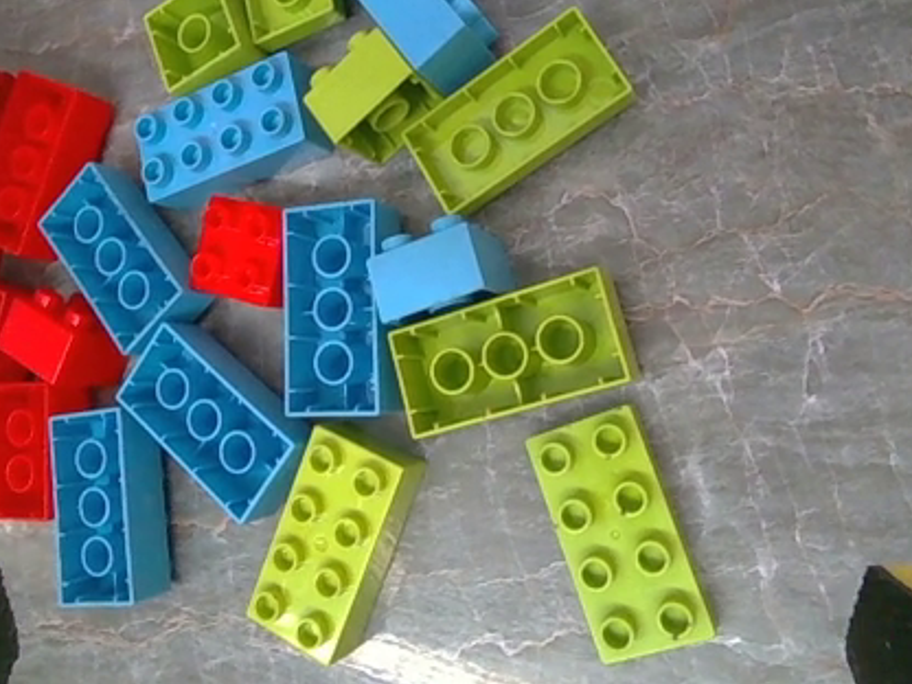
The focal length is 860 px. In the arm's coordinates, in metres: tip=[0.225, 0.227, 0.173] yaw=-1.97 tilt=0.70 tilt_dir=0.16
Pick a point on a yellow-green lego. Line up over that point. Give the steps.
Yellow-green lego: at (595, 465)
Going straight down, the gripper lands at: (659, 477)
Offset right in the picture ≈ -0.017 m
Offset up in the picture ≈ 0.002 m
Picture right, in the arm's axes = (cos(yaw), sin(yaw)) = (cos(-1.97), sin(-1.97)) = (-0.389, -0.921)
Picture up, in the arm's axes = (-sin(yaw), cos(yaw)) = (0.921, -0.389)
Move = offset right × picture right + offset up × picture up = -0.017 × (-0.389, -0.921) + 0.002 × (0.921, -0.389) = (0.008, 0.015) m
Goal = tip + move = (0.225, 0.227) + (0.008, 0.015) = (0.233, 0.242) m
Distance to move = √(0.008² + 0.015²) = 0.017 m
Already lined up (within 0.02 m)? 0.017 < 0.02, so yes
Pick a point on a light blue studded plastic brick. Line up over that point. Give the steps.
Light blue studded plastic brick: at (340, 375)
Going straight down, the gripper lands at: (659, 477)
Offset right in the picture ≈ -0.093 m
Offset up in the picture ≈ 0.027 m
Picture right, in the arm's axes = (cos(yaw), sin(yaw)) = (cos(-1.97), sin(-1.97)) = (-0.389, -0.921)
Picture up, in the arm's axes = (-sin(yaw), cos(yaw)) = (0.921, -0.389)
Move = offset right × picture right + offset up × picture up = -0.093 × (-0.389, -0.921) + 0.027 × (0.921, -0.389) = (0.061, 0.075) m
Goal = tip + move = (0.225, 0.227) + (0.061, 0.075) = (0.286, 0.302) m
Distance to move = √(0.061² + 0.075²) = 0.097 m
Already lined up (within 0.02 m)? 0.097 ≥ 0.02, so no
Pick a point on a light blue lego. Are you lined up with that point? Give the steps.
Light blue lego: at (209, 411)
Going straight down, the gripper lands at: (659, 477)
Offset right in the picture ≈ -0.141 m
Offset up in the picture ≈ 0.017 m
Picture right, in the arm's axes = (cos(yaw), sin(yaw)) = (cos(-1.97), sin(-1.97)) = (-0.389, -0.921)
Picture up, in the arm's axes = (-sin(yaw), cos(yaw)) = (0.921, -0.389)
Move = offset right × picture right + offset up × picture up = -0.141 × (-0.389, -0.921) + 0.017 × (0.921, -0.389) = (0.071, 0.123) m
Goal = tip + move = (0.225, 0.227) + (0.071, 0.123) = (0.296, 0.350) m
Distance to move = √(0.071² + 0.123²) = 0.142 m
Lined up (within 0.02 m)? 0.142 ≥ 0.02, so no
